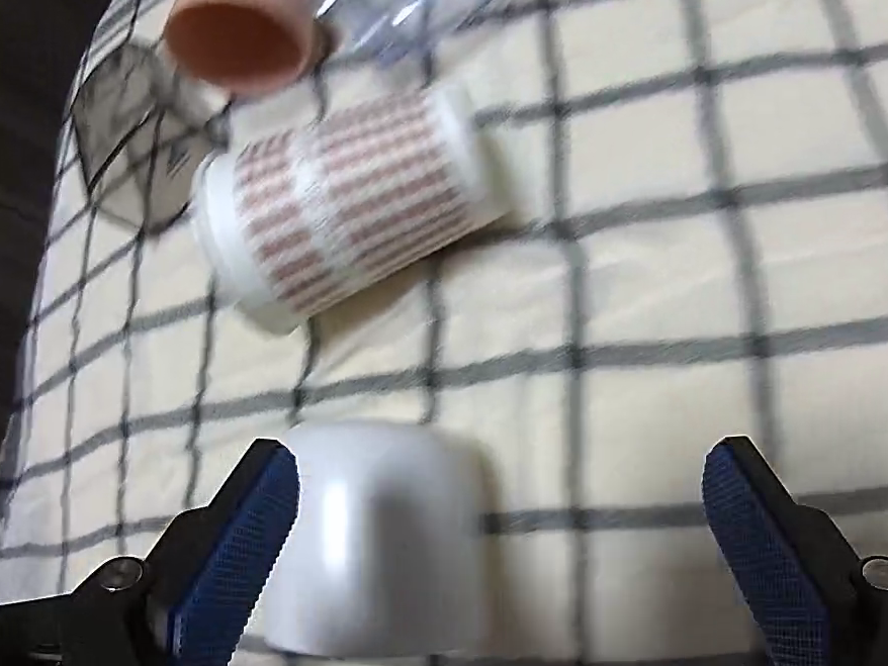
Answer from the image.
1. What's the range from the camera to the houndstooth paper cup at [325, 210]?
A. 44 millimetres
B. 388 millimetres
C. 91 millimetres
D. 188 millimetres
D.
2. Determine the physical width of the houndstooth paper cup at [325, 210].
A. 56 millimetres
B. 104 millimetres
A.
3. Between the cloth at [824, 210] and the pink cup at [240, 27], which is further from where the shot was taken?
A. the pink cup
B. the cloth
A.
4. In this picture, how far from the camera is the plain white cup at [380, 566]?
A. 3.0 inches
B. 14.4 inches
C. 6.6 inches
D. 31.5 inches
C.
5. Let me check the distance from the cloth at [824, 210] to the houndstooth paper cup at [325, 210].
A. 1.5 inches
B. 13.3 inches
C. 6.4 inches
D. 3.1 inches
C.
